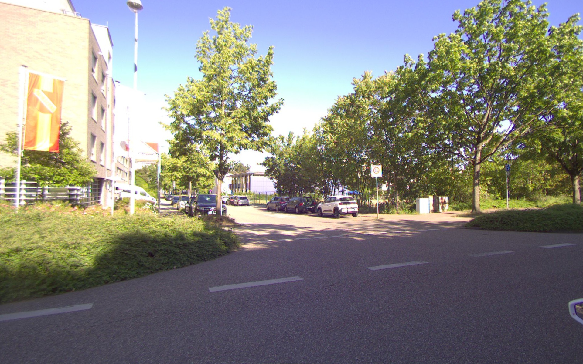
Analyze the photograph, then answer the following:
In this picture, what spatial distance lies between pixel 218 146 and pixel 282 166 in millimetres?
21729

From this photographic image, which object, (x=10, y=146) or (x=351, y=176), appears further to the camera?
(x=351, y=176)

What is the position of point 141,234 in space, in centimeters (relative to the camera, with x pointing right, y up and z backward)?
(-326, -105, -639)

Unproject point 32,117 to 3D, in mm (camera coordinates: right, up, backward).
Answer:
(-10493, 2574, -11994)

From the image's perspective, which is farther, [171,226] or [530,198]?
[530,198]

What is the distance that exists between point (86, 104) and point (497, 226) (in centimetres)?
2464

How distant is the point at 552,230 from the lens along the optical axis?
11.9 meters

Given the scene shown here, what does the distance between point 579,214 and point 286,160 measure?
106ft

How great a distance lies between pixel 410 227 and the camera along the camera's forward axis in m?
12.6

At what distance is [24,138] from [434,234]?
16.1m

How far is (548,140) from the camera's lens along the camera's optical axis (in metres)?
21.7

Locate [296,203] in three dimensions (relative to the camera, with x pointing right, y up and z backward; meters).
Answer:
(0.27, -1.65, -25.84)

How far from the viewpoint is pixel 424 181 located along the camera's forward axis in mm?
24763

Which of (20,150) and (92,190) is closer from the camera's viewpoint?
(20,150)

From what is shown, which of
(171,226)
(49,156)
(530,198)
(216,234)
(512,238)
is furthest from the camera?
(530,198)

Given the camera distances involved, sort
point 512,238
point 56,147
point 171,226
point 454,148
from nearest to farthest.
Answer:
point 171,226, point 512,238, point 56,147, point 454,148

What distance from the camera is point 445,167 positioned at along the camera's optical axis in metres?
21.1

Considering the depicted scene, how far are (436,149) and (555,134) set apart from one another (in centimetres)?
763

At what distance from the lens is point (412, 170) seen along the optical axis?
20.4 m

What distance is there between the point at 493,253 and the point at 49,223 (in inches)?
388

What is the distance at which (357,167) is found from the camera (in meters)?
29.3

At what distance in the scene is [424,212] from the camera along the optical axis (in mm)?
18637

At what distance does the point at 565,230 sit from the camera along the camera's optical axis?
11.5 meters
